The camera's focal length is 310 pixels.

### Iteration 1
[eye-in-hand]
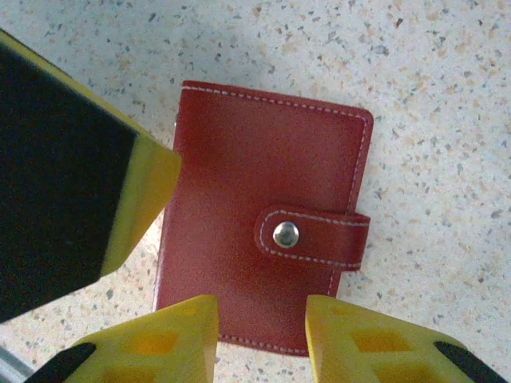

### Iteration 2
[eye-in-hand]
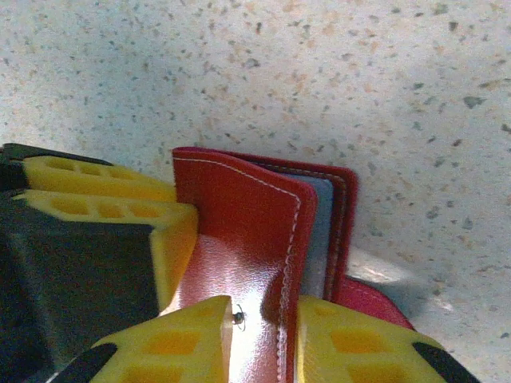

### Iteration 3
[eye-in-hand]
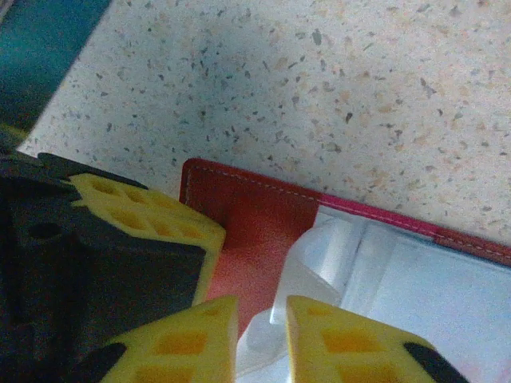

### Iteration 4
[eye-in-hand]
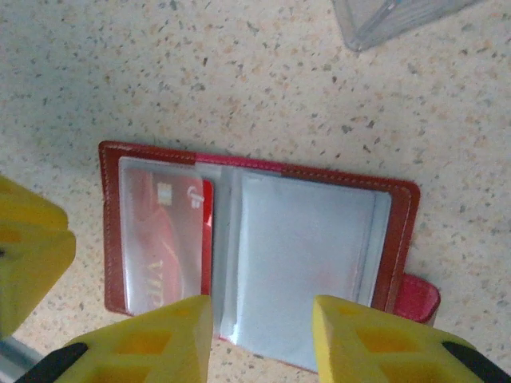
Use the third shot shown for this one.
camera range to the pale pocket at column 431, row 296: 11.3cm
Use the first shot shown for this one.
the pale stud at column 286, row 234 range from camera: 11.8cm
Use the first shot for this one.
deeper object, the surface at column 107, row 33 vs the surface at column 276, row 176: The surface at column 107, row 33
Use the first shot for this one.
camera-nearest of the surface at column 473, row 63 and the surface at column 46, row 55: The surface at column 473, row 63
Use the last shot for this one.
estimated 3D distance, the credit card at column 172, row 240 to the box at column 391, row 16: 13.8cm
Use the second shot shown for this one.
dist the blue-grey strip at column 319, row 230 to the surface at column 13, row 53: 20.4cm
